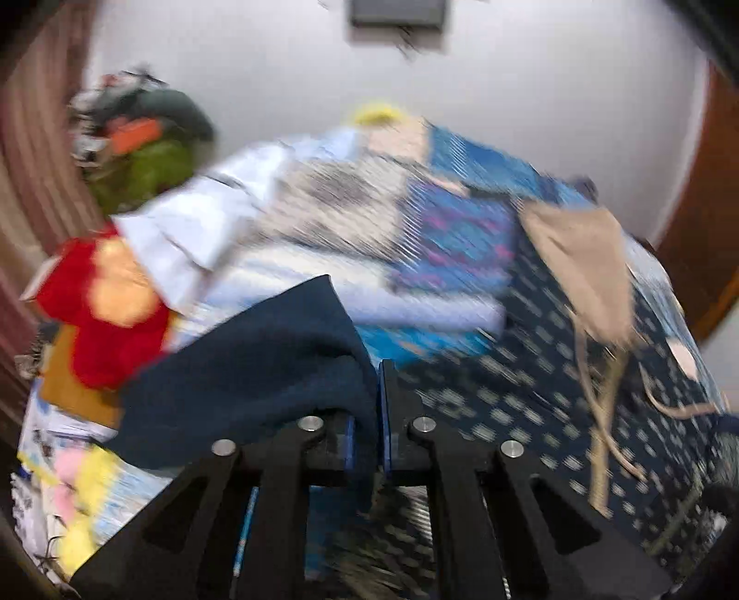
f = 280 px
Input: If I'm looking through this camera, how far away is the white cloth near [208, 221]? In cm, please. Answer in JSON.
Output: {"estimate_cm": 38.3}
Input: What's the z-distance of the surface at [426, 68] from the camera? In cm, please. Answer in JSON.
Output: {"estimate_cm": 94.4}
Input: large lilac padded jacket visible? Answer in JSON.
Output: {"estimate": false}
